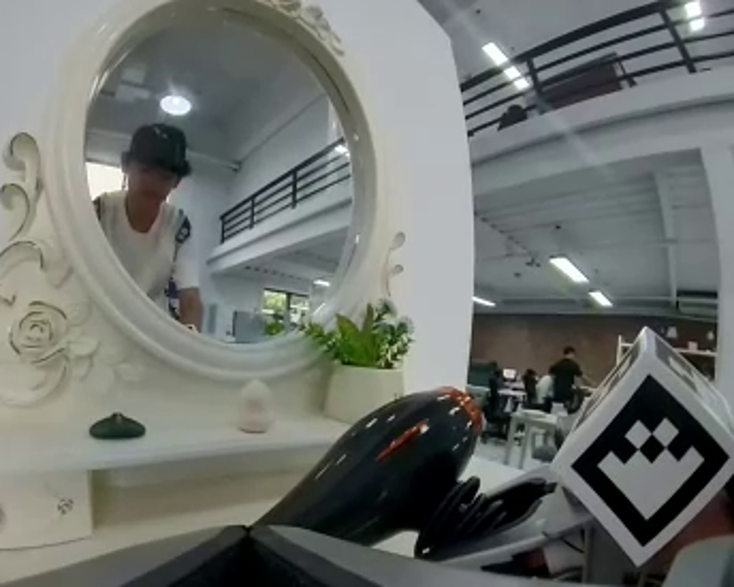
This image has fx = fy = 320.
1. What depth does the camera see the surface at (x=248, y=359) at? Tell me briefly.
The range from the camera to the surface at (x=248, y=359) is 0.391m.
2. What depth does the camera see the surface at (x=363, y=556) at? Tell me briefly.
The range from the camera to the surface at (x=363, y=556) is 0.073m.
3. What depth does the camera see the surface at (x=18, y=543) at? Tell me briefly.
The range from the camera to the surface at (x=18, y=543) is 0.101m.
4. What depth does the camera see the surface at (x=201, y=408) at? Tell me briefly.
The range from the camera to the surface at (x=201, y=408) is 0.343m.
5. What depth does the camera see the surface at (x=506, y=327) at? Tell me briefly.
The range from the camera to the surface at (x=506, y=327) is 6.126m.
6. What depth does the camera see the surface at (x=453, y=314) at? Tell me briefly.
The range from the camera to the surface at (x=453, y=314) is 0.814m.
